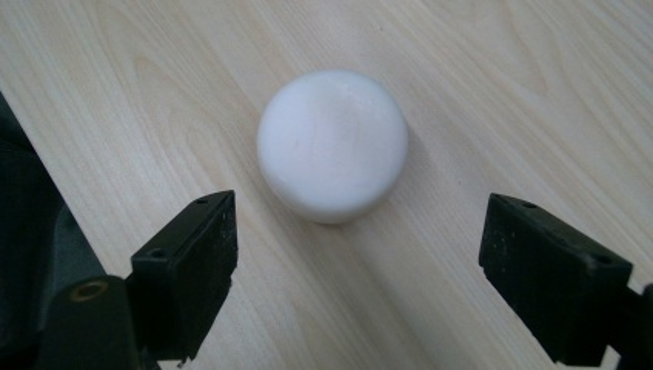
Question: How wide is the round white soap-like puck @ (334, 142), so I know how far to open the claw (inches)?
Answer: 2.5 in

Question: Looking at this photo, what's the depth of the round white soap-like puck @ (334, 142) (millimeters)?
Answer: 137 mm

